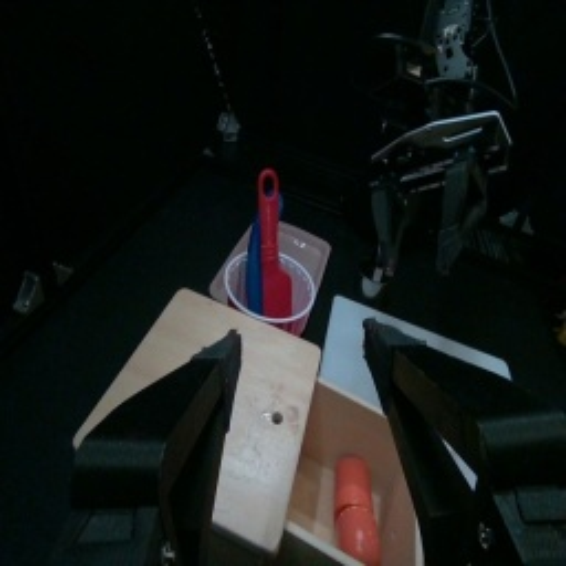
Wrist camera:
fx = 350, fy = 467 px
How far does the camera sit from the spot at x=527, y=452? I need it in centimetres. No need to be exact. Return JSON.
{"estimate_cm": 7}

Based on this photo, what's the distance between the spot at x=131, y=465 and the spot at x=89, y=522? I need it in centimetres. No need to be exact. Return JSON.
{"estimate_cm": 1}

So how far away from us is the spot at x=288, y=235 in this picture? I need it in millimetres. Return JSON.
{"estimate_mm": 626}

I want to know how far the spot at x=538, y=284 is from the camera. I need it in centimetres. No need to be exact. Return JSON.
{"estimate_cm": 66}

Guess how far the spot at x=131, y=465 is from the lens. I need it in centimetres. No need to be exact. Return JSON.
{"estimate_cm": 7}

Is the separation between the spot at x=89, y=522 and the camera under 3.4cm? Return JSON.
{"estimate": false}

